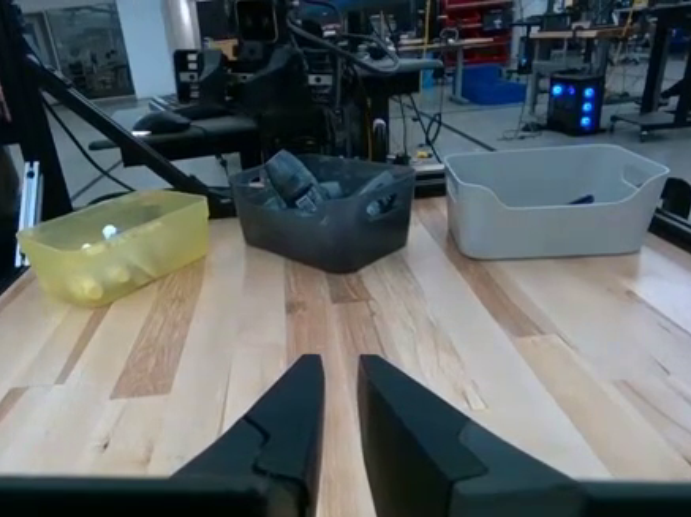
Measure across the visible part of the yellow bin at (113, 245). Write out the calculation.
Physical size ≈ 19.4 cm
Edge pixels: (37, 276), (207, 217)
Size in the image = √((207 − 37)² + (276 − 217)²) = 180 px
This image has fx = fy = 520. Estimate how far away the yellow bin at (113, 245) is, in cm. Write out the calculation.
Distance from the camera = focal length × physical size / size in the image = 520 × 19.4 / 180 = 56.0 cm
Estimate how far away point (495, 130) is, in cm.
485.1
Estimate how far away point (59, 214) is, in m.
0.738
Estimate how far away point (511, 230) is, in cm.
51.0
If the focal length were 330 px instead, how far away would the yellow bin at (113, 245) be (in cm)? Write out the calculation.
Distance from the camera = focal length × physical size / size in the image = 330 × 19.4 / 180 = 35.6 cm
